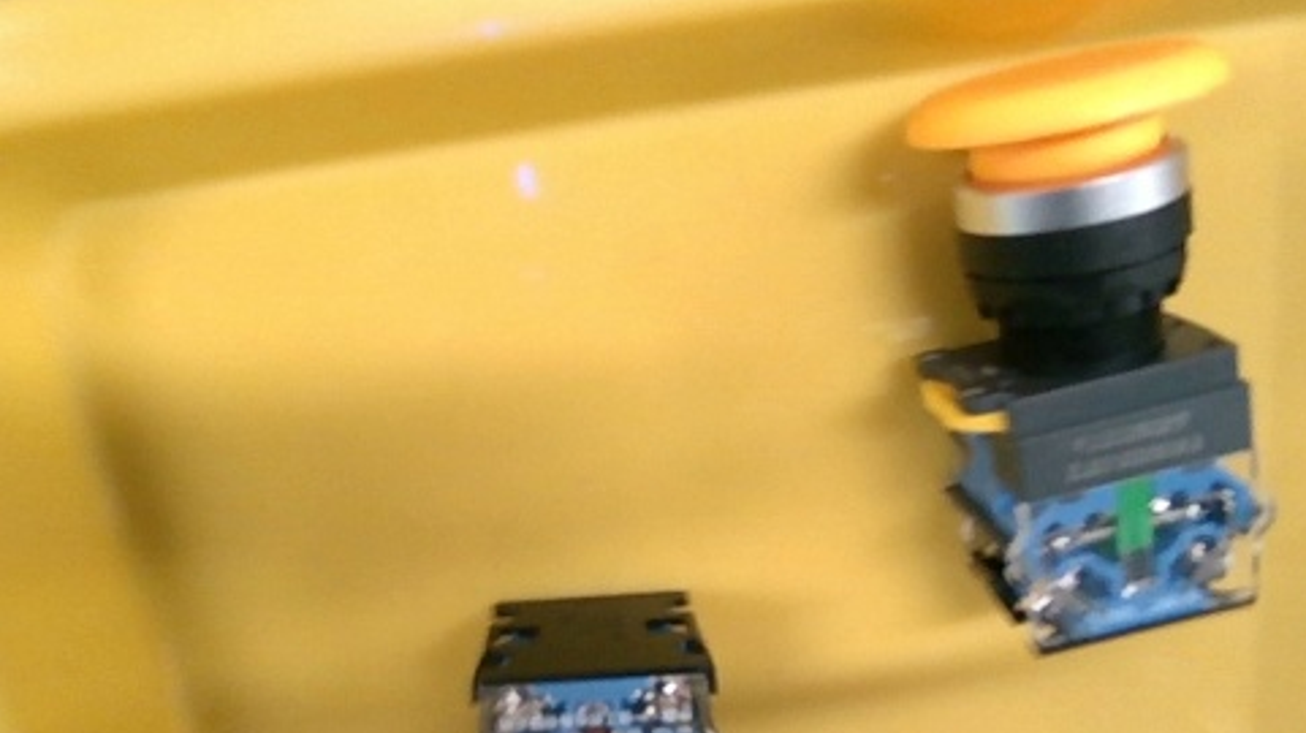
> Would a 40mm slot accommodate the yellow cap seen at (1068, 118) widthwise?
yes
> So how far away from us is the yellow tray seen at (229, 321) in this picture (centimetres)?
It's roughly 15.5cm from the lens.
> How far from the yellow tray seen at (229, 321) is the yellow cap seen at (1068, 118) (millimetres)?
118mm
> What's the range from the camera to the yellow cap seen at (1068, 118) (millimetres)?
128mm or so.
